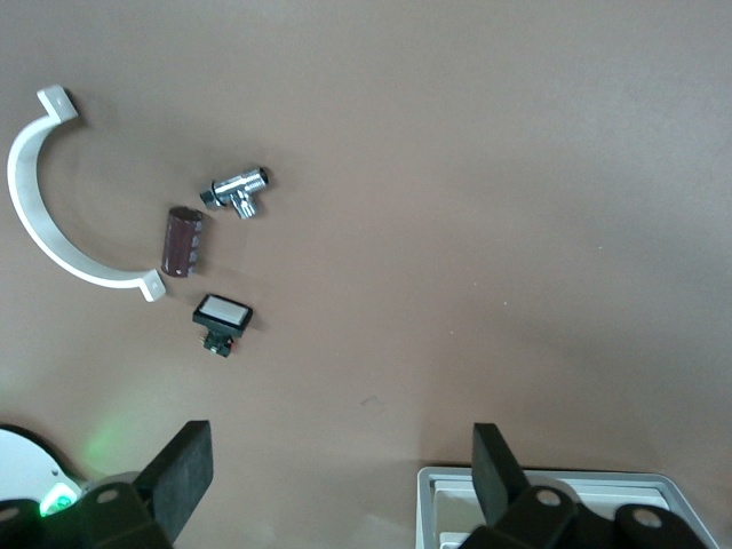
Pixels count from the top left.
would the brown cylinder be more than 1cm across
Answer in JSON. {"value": true}
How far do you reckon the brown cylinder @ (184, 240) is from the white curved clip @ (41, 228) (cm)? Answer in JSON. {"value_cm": 14.8}
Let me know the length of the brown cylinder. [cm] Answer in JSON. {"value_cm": 6.7}
